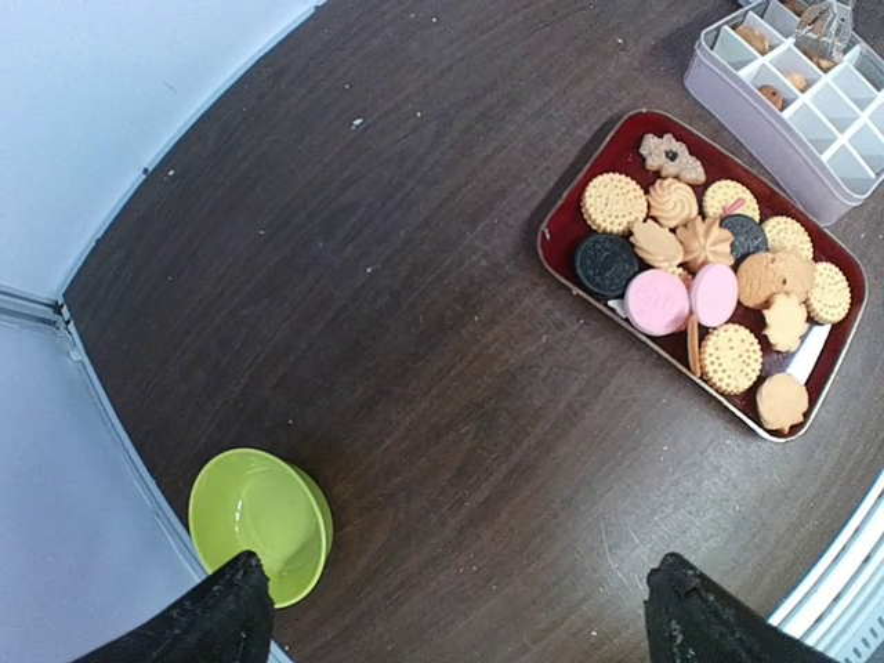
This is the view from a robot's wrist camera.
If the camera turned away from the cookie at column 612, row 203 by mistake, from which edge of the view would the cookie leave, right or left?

right

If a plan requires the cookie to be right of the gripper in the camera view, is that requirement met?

yes

